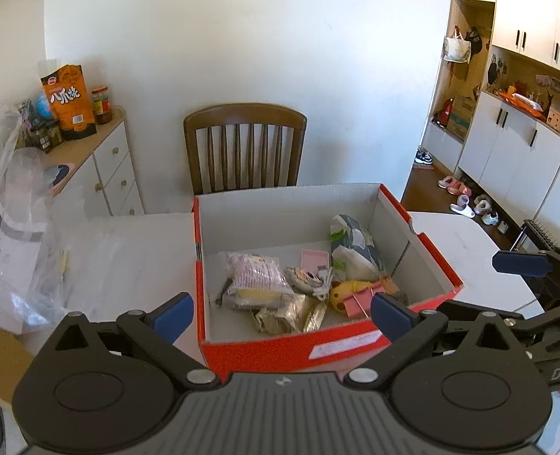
Say whether point x=84, y=195 sits closer to the lens than point x=211, y=313 does.
no
Say whether point x=178, y=91 sits closer to the lens than point x=241, y=245 does.
no
Say whether point x=141, y=166 sits closer to the lens than point x=59, y=162 does.
no
what is distance of point x=489, y=77 to the camera
Roughly is fine.
162 centimeters
Q: distance between point x=211, y=313 and point x=84, y=195? Roughly is fine.
57 centimeters
